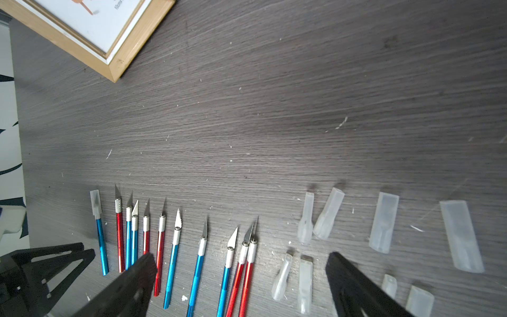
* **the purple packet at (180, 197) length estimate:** Not in frame
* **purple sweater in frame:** No
